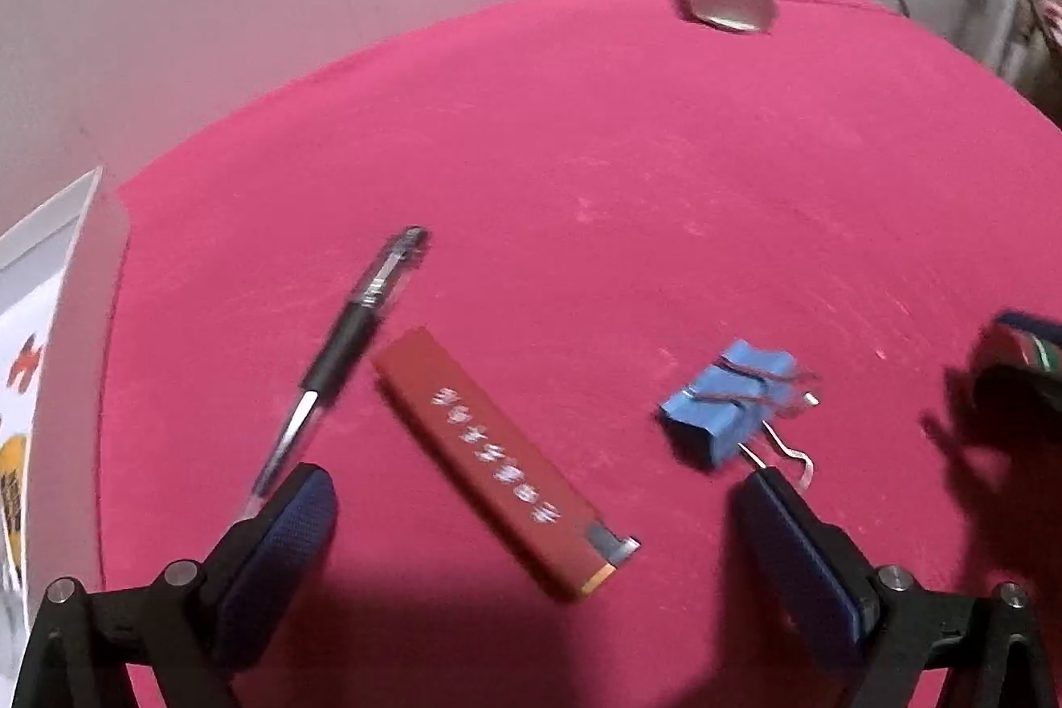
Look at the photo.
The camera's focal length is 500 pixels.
To pan the camera from the blue binder clip toward the red lighter, which way should it turn, left or right?

left

If the red lighter and the blue binder clip swapped places, which way would the blue binder clip have to move across the image, left or right?

left

